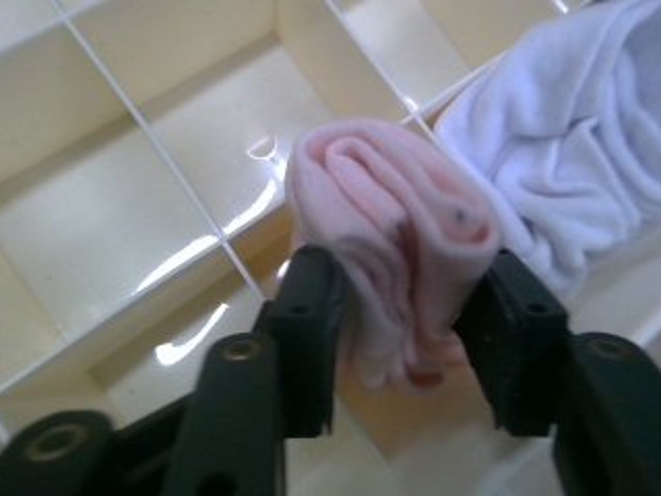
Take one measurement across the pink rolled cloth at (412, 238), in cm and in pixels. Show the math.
True size ≈ 2.9 cm
Opposite edges: (346, 271), (488, 201)
Size in the image = √((488 - 346)² + (271 - 201)²) = 158 px
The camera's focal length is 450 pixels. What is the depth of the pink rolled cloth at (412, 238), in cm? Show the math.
Distance from the camera = focal length · true size / size in the image = 450 · 2.9 / 158 = 8.3 cm
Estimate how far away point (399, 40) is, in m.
0.168
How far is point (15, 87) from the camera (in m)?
0.109
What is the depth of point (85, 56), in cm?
11.4
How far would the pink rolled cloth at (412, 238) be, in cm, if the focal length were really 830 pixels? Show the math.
Distance from the camera = focal length · true size / size in the image = 830 · 2.9 / 158 = 15.2 cm
